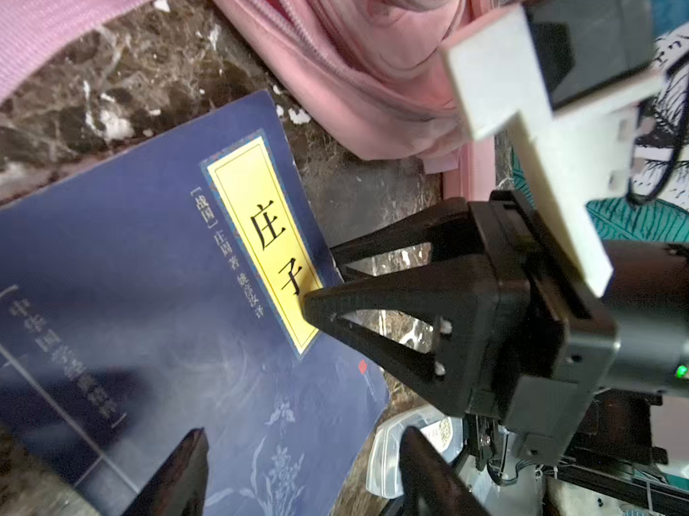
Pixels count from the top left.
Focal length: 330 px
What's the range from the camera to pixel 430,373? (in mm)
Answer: Approximately 150 mm.
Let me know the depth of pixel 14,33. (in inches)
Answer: 2.8 in or so.
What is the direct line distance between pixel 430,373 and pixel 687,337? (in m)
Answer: Just about 0.085 m.
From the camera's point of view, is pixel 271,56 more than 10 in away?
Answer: no
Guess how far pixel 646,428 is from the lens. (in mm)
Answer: The camera is 352 mm from pixel 646,428.
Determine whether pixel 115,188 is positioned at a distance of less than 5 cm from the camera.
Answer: no
